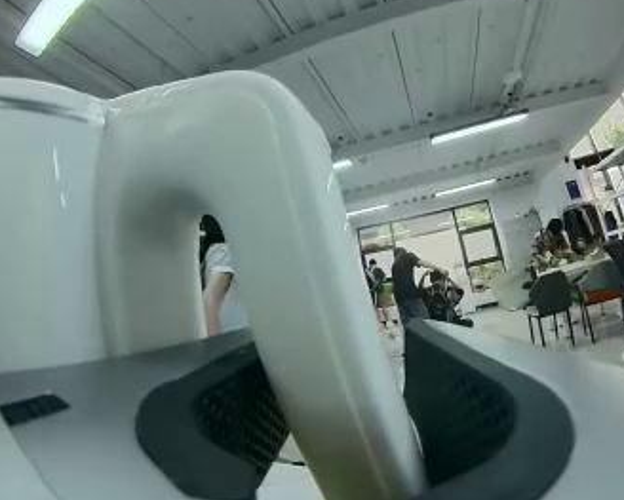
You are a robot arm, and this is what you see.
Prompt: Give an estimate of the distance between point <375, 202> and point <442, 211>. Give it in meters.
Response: The 3D distance between point <375, 202> and point <442, 211> comes to 1.369m.

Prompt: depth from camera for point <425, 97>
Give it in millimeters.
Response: The depth of point <425, 97> is 2624mm.

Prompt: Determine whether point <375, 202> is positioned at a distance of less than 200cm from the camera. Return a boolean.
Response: False

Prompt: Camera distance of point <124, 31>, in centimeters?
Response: The depth of point <124, 31> is 156.1cm.

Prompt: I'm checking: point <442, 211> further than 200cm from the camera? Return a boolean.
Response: True

